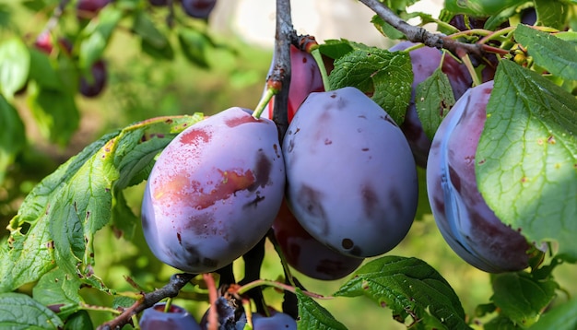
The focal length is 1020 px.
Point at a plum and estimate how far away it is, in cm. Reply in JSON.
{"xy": [465, 194], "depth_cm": 27.7}
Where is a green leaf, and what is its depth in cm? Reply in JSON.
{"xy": [377, 77], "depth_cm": 32.1}
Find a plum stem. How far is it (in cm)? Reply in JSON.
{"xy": [321, 67], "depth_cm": 32.7}
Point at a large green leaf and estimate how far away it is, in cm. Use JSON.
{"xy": [531, 157], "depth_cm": 26.3}
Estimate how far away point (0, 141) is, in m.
0.60
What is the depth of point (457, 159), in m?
0.28
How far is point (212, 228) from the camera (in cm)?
29.7
